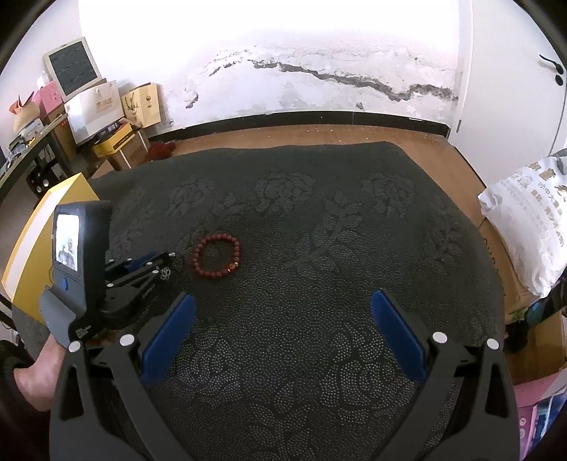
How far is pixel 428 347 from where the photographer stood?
61 mm

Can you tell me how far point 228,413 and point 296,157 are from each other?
391 mm

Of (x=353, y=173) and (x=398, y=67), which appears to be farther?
(x=398, y=67)

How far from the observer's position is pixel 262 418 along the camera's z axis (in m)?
0.142

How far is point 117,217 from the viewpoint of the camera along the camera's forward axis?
1.119ft

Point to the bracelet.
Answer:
[217, 255]

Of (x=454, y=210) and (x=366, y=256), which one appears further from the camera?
(x=454, y=210)

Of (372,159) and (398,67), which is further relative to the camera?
(398,67)

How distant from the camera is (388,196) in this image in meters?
0.295

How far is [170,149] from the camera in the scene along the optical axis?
1426 mm

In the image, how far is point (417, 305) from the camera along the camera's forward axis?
193 mm

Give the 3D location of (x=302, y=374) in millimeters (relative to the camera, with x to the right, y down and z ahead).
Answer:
(16, 129, 168)

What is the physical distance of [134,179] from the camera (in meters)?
0.420

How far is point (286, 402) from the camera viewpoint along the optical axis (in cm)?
15.2

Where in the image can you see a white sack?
(528, 231)

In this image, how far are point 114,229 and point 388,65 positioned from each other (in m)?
1.635

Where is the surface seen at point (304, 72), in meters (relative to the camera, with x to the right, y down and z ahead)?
(0.127, -1.045, 1.141)

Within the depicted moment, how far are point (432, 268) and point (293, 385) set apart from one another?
0.662 ft

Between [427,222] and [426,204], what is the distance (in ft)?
0.133
